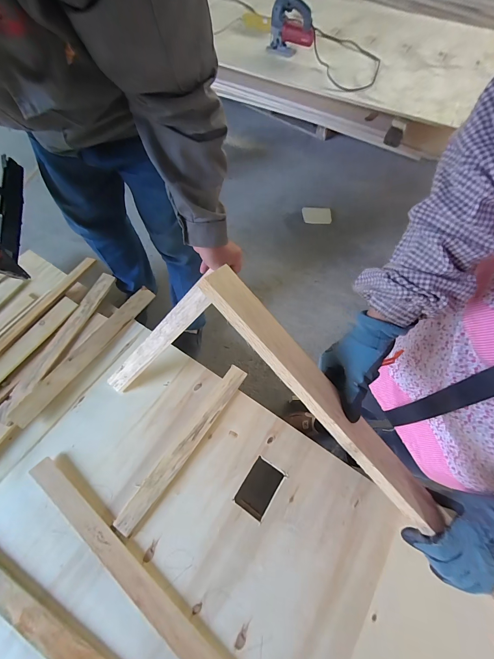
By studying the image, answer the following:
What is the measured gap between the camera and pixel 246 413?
2.912ft

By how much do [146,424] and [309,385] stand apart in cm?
70.8

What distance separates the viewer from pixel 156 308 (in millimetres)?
1239

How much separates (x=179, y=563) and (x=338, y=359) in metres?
0.717

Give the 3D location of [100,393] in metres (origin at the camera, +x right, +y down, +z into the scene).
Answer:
(-0.482, 0.214, 0.895)

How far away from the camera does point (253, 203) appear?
4.993 ft

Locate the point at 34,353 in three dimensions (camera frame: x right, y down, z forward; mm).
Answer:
(-712, 83, 911)

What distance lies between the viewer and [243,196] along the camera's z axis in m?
1.527

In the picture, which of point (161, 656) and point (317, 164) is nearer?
point (161, 656)

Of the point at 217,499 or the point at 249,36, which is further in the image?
the point at 249,36

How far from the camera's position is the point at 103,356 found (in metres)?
0.934

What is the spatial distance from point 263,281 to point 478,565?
43.05 inches

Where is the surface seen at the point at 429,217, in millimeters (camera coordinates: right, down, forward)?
(183, -111, 300)

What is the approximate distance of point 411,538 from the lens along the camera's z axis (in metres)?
0.345

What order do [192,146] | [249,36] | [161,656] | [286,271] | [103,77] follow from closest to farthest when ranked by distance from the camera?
1. [103,77]
2. [192,146]
3. [161,656]
4. [286,271]
5. [249,36]

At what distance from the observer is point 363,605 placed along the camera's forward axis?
0.674 meters

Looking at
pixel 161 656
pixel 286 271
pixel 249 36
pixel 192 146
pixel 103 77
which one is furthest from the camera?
pixel 249 36

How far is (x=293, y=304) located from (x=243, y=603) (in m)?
0.987

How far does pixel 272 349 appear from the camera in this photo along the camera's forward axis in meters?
0.303

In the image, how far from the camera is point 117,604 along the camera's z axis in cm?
65.8

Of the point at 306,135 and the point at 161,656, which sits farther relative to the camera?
the point at 306,135

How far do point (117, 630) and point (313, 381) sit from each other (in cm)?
82.1

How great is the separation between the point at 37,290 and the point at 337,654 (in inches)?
55.41
